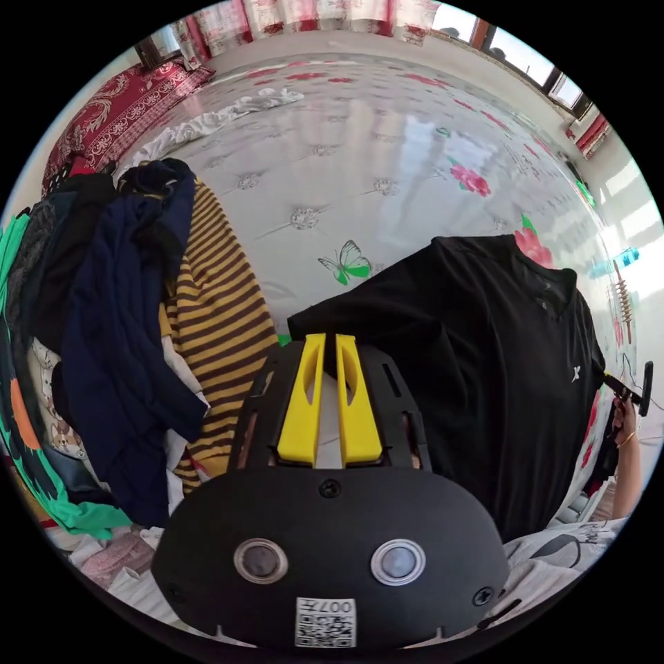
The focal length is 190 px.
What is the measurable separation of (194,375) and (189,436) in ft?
0.226

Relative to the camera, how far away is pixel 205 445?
0.165 m

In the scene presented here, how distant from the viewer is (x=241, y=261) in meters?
0.200

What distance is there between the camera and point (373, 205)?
0.212 m

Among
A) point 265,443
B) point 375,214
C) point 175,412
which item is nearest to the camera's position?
point 265,443

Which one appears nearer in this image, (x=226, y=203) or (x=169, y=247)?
(x=169, y=247)

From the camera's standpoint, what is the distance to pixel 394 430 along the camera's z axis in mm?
67

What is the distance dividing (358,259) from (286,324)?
105 millimetres

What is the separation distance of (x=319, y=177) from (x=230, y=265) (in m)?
0.174

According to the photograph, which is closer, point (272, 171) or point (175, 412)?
point (175, 412)

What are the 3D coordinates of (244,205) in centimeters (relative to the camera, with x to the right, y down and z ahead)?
(-12.4, -18.3, 21.6)

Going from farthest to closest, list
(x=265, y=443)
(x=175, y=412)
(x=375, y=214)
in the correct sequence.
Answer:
(x=375, y=214), (x=175, y=412), (x=265, y=443)

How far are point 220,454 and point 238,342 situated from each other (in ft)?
0.402

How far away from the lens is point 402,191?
0.708ft

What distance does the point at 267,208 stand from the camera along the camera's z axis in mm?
214

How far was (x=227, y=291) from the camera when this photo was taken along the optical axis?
195 millimetres

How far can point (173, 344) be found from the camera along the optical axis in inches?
7.05

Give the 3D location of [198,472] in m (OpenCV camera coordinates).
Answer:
(-0.173, 0.171, 0.174)

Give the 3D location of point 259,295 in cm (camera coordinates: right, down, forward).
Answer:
(-7.8, -4.4, 19.3)

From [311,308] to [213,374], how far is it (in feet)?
0.416

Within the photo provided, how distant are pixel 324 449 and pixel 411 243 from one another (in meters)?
0.250

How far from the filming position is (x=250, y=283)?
0.195 meters

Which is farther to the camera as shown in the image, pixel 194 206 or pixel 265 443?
pixel 194 206
